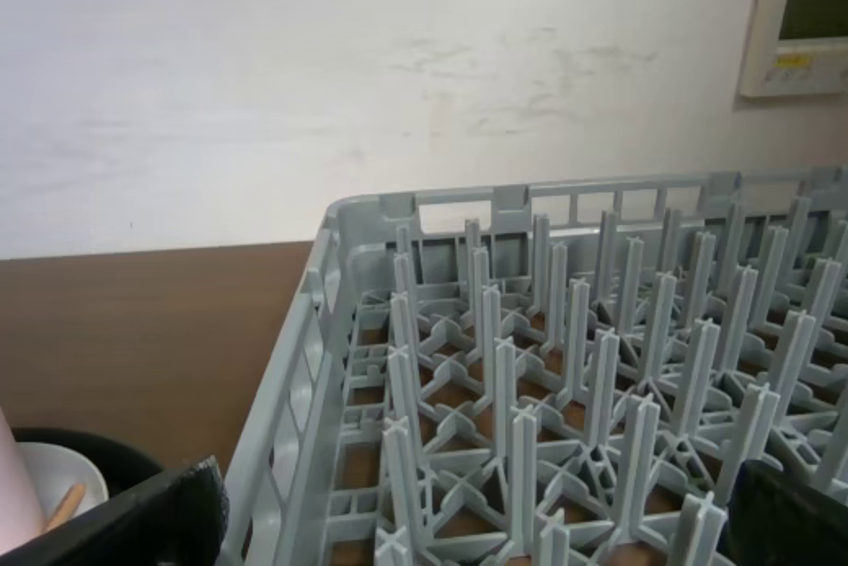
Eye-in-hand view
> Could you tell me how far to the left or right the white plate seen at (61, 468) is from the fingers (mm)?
It's 223 mm left.
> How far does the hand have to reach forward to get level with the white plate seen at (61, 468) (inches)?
The white plate seen at (61, 468) is 5.6 in ahead.
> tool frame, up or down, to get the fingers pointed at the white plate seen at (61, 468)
In the gripper's frame, pointing straight at the white plate seen at (61, 468) requires the gripper to move down.
